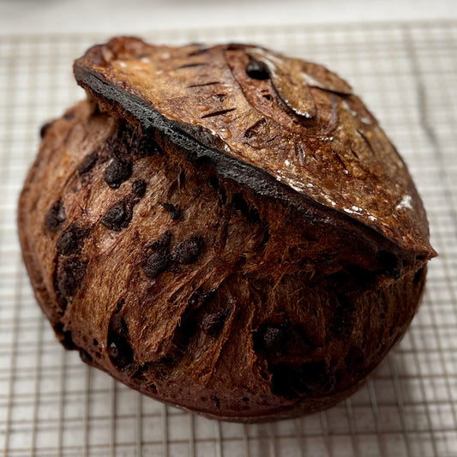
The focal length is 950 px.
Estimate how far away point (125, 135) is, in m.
0.461
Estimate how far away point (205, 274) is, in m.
0.437
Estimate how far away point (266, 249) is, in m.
0.432
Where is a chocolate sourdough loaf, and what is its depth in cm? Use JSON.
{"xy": [221, 229], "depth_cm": 43.6}
